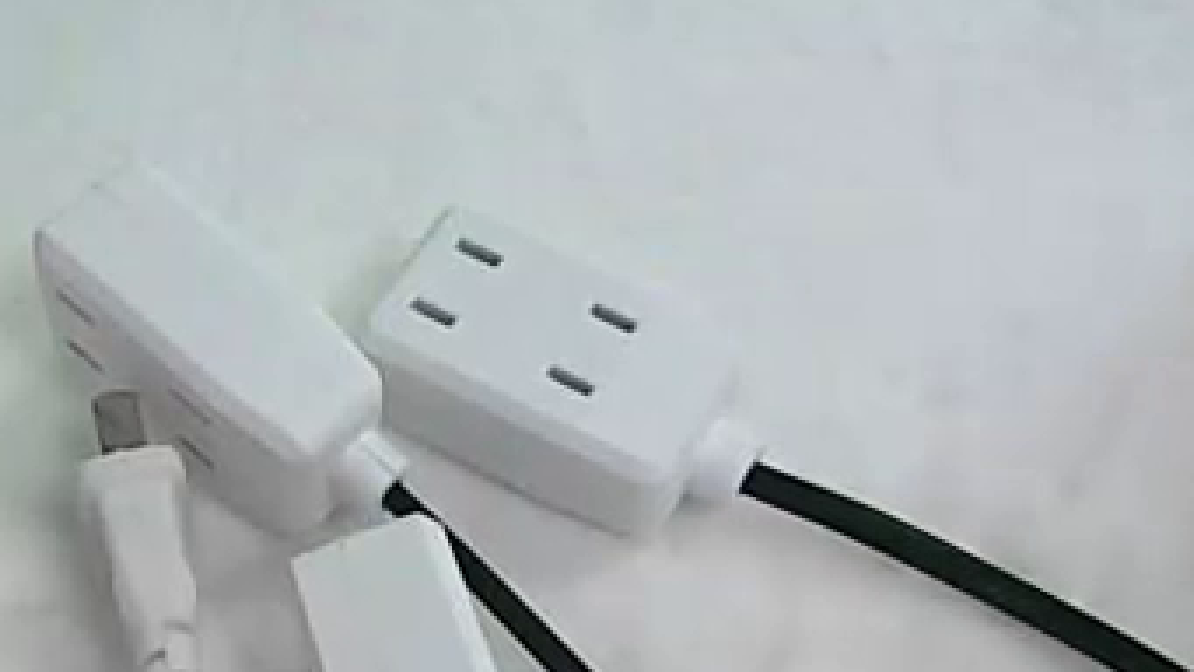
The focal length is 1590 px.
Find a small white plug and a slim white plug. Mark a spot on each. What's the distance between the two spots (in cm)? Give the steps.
Small white plug: at (575, 386), depth ~ 19.1 cm
Slim white plug: at (257, 386), depth ~ 18.5 cm
Gap in the image plane ~ 3.7 cm
Depth gap = 19.1 - 18.5 = 0.6 cm
Total distance = sqrt(gap in the image plane**2 + depth gap**2) = sqrt(3.7**2 + 0.6**2) = 3.7 cm
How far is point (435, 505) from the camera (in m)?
0.201
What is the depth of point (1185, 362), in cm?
20.8
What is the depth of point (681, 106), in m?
0.229
